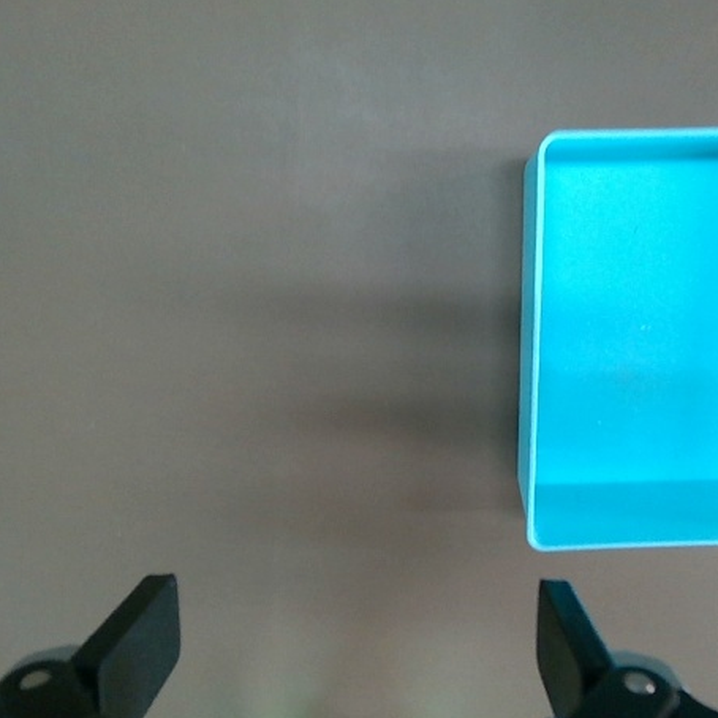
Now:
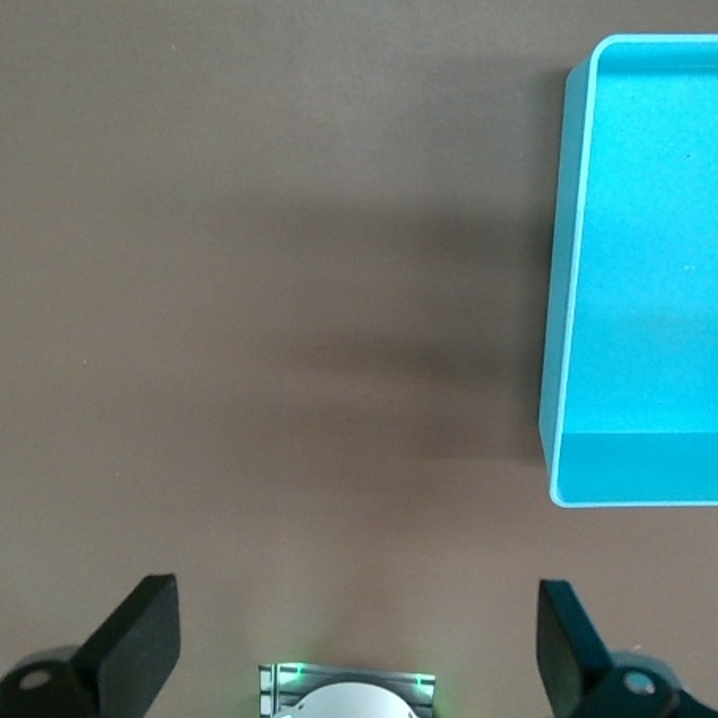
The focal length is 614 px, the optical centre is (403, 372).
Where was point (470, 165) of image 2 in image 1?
[444, 242]
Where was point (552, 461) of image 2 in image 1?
[528, 507]
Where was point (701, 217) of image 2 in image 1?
[652, 283]
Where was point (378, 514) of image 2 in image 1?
[369, 569]
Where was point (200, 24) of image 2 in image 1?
[206, 129]
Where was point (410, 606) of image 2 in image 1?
[402, 663]
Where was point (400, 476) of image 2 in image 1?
[389, 531]
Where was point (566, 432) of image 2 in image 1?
[540, 481]
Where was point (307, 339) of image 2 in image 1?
[300, 401]
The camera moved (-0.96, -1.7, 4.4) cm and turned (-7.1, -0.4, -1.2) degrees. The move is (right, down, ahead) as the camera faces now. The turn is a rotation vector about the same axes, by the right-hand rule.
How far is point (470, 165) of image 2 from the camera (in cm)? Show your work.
Match in image 1: (444, 242)
Lens distortion: small
Corrected for the turn = (444, 242) rotated by (7.1, 0.4, 1.2) degrees = (453, 161)
Disparity in x = 453 − 470 = -17 px
Pixels from centre = 453 − 403 = 50 px
Depth = (focal length × move right − pixels from centre × move ahead) ÷ disparity = (614 × (-0.96) − 50 × 4.4) ÷ (-17) = (-589.44 − 220) ÷ (-17) = -809.44 ÷ (-17) = 47.6 cm
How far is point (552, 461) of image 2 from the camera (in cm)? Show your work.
Match in image 1: (528, 507)
Lens distortion: small
Corrected for the turn = (528, 507) rotated by (7.1, 0.4, 1.2) degrees = (528, 432)
Disparity in y = 432 − 461 = -29 px
Pixels from centre = 432 − 372 = 60 px
Depth = (focal length × move down − pixels from centre × move ahead) ÷ disparity = (614 × (-1.7) − 60 × 4.4) ÷ (-29) = (-1043.8 − 264) ÷ (-29) = -1307.8 ÷ (-29) = 45.1 cm
